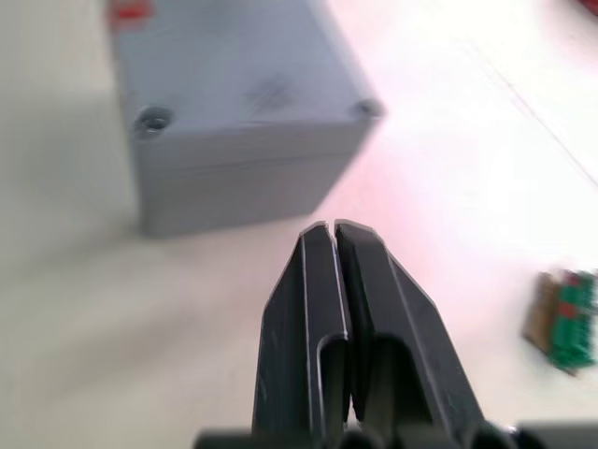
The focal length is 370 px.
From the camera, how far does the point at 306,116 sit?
10.5cm

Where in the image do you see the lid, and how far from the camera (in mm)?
(234, 75), 106 mm

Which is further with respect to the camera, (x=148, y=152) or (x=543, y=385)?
(x=543, y=385)

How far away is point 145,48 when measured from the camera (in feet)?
0.336

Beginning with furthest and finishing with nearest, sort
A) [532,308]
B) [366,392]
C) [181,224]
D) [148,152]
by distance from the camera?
[532,308]
[181,224]
[148,152]
[366,392]

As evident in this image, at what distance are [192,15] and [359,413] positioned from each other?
4.73 inches

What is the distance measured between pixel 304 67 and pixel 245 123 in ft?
0.109

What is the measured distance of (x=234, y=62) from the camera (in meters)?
0.109

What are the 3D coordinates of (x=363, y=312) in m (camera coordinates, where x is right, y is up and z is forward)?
(0.011, -0.016, 0.063)

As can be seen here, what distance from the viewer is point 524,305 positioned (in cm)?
17.9

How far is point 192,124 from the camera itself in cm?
9.3

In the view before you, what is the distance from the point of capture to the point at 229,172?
11.2 centimetres

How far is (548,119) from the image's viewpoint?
0.890ft

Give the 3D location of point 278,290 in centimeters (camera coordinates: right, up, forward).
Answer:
(-0.4, -1.3, 7.2)

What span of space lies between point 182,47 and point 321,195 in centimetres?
7.2

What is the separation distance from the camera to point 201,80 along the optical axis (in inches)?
4.01

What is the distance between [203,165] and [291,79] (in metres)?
0.038

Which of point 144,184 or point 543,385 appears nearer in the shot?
point 144,184
